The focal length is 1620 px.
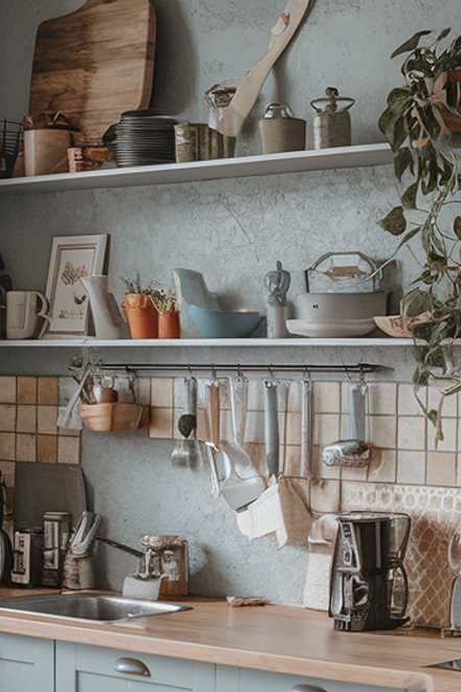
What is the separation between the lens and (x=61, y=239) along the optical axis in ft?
17.1

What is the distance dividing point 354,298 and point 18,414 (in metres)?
1.52

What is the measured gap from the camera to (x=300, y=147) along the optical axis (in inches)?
174

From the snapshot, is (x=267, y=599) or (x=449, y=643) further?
(x=267, y=599)

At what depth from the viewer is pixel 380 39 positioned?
4.40 m

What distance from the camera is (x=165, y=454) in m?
4.88

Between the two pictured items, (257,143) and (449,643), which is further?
(257,143)

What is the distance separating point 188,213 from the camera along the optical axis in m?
4.86

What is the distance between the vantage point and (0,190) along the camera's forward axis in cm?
529

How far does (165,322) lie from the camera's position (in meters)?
4.72

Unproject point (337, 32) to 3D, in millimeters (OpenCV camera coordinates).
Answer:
(294, -847, 4496)

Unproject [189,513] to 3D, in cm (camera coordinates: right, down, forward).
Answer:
(-12, 50, 481)

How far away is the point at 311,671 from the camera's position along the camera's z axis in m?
3.63

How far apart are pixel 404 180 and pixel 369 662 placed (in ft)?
4.59

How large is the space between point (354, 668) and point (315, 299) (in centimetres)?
108

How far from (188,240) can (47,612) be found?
1166 mm

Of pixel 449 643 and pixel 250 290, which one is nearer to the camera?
pixel 449 643

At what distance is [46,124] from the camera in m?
5.09

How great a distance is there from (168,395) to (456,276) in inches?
43.2

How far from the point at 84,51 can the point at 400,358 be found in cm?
147

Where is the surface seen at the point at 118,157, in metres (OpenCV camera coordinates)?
(-0.32, -0.54, 4.81)
